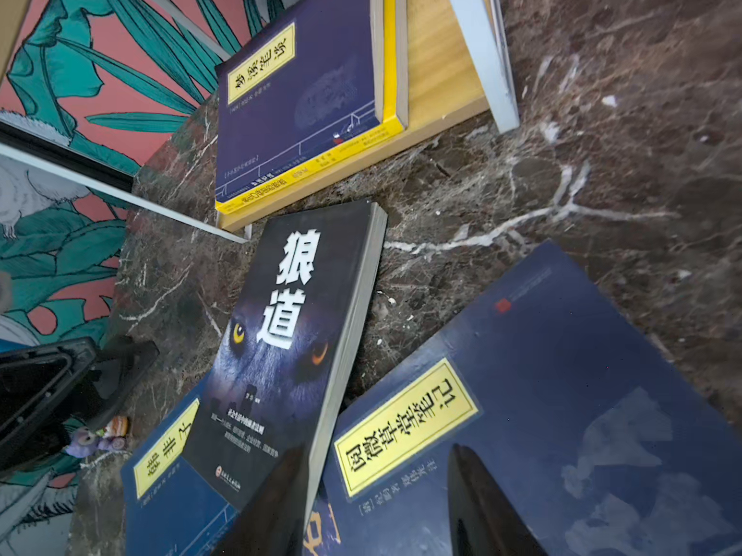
Query: If a laser pointer held at the dark book at x=291, y=338 put its dot on the navy book at x=537, y=389, in which direction across the image was it shining, right or left?
(A) right (B) left
Result: (A)
Query: In image coordinates where x increases rightward, what sign, negative or positive, does the horizontal displacement from the navy book at x=537, y=389 to the dark book at x=291, y=338 have?
(A) negative (B) positive
Result: (A)
